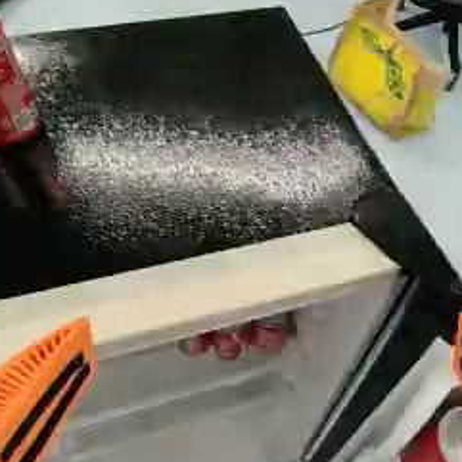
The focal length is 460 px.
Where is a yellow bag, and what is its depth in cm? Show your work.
Pixel: (376, 68)
Opposite edges: (351, 18), (423, 129)
Size in pixels = sqrt((423 - 351)^2 + (129 - 18)^2) = 132 px
Actual size: about 47.7 cm
Distance = focal length * actual size / size in pixels = 460 * 47.7 / 132 = 166.2 cm
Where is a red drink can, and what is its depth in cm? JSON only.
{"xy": [453, 457], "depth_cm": 33.9}
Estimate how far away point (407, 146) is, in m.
1.61
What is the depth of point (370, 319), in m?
0.39
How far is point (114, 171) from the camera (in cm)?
39.2
